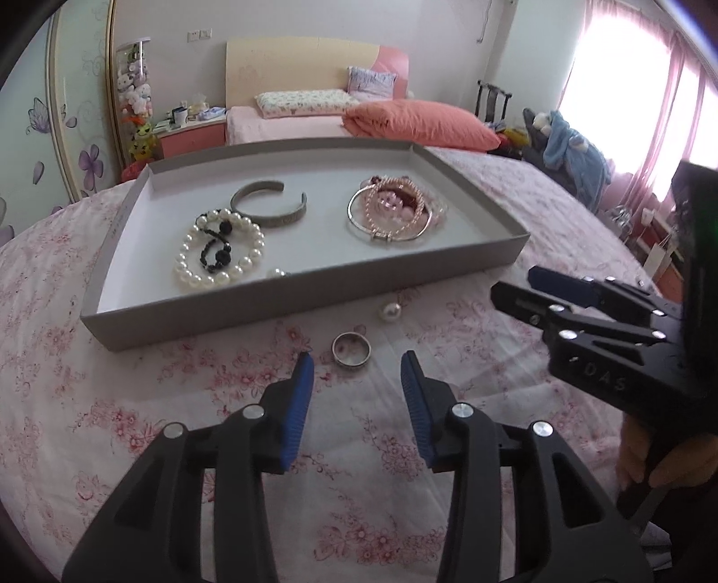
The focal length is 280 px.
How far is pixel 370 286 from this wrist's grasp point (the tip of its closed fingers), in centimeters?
5.1

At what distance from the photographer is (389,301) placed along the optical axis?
0.174 m

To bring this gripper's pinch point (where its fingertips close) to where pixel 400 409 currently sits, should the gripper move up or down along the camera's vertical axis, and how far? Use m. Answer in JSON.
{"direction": "down", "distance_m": 0.024}

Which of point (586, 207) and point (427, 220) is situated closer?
point (427, 220)

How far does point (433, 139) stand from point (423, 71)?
5.366 feet

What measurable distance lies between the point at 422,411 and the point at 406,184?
21.0cm

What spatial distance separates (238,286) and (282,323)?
3.9 cm

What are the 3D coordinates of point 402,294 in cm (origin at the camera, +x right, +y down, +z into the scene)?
(2.9, 0.2, 17.9)

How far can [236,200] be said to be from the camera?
0.215 m

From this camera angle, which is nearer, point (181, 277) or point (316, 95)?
point (181, 277)

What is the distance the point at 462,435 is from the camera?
6.8cm

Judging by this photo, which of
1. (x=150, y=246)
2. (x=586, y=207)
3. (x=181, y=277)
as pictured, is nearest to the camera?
(x=181, y=277)

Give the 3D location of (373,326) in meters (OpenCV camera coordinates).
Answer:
(0.009, 0.020, 0.160)

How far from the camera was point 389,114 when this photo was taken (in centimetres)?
100.7

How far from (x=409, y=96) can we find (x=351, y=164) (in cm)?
237.5

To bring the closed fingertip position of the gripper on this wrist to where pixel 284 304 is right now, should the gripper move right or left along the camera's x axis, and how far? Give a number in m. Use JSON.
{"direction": "left", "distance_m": 0.039}

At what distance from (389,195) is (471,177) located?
0.675 feet

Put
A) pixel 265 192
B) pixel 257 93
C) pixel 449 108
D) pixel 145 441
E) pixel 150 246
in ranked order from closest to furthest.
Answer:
1. pixel 145 441
2. pixel 150 246
3. pixel 265 192
4. pixel 449 108
5. pixel 257 93

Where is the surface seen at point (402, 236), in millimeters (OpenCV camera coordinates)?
(36, -46, 219)

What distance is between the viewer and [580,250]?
0.927 ft

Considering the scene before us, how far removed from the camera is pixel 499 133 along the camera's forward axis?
1843mm

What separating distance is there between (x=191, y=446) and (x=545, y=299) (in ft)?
0.546

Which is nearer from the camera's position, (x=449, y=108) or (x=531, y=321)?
(x=531, y=321)

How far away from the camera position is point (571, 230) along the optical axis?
32.0cm

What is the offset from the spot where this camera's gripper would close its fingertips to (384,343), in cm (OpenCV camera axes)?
(1.5, -0.6, 2.3)

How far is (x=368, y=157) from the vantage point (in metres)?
0.307

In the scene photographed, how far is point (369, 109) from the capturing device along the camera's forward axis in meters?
1.118
